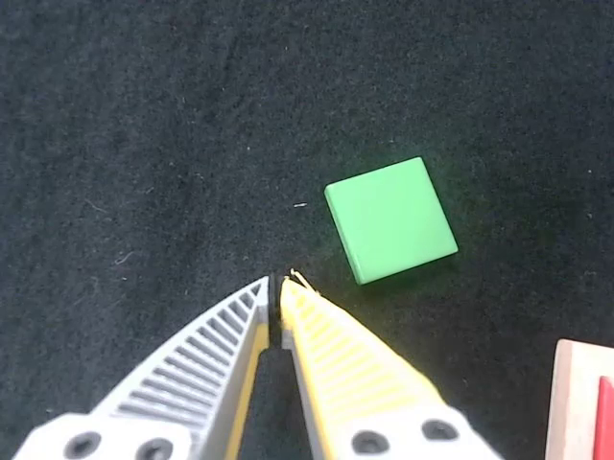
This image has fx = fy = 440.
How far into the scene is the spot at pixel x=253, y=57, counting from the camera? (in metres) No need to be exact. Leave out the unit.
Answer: 0.16
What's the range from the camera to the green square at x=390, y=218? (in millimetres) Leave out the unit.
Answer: 145
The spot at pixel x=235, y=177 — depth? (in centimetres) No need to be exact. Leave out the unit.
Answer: 15
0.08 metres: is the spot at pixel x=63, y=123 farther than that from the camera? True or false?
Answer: true
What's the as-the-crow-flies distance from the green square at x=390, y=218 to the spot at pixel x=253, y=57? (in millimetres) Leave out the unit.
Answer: 78
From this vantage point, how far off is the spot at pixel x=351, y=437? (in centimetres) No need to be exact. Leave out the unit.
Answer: 7
